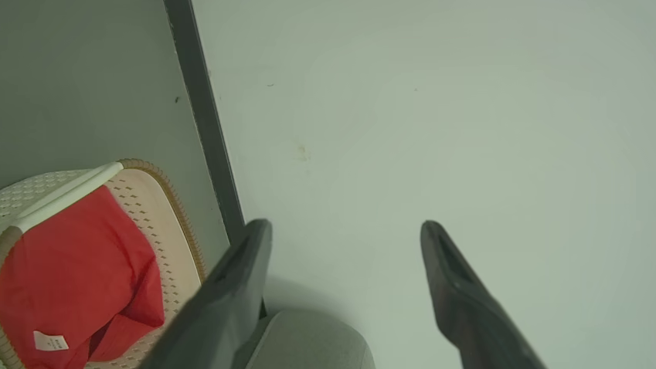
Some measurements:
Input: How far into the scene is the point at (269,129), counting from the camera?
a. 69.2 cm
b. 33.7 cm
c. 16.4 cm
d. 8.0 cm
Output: a
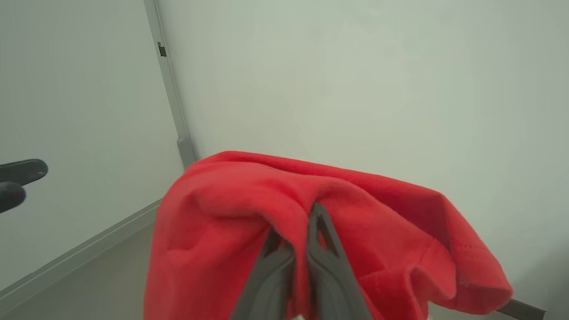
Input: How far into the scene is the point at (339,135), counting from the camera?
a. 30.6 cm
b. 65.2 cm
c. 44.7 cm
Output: b
